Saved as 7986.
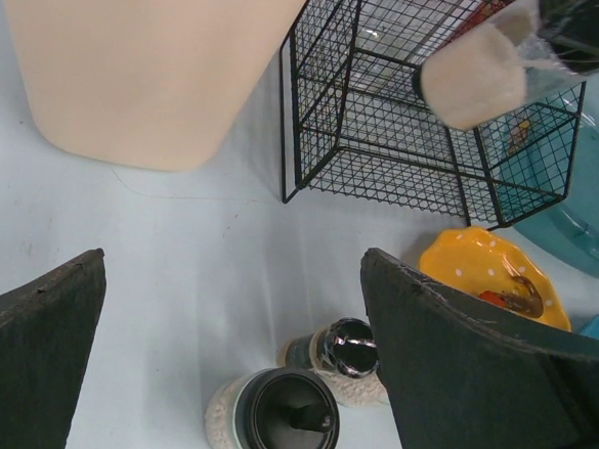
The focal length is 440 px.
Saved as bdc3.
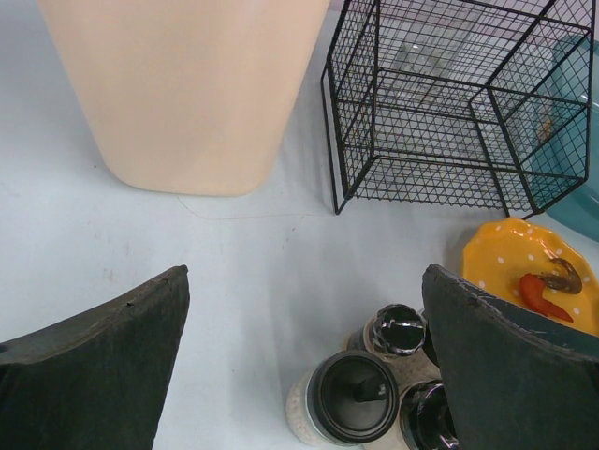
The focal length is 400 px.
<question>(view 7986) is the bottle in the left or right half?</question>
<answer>left</answer>
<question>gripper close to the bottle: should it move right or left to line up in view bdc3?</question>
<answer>right</answer>
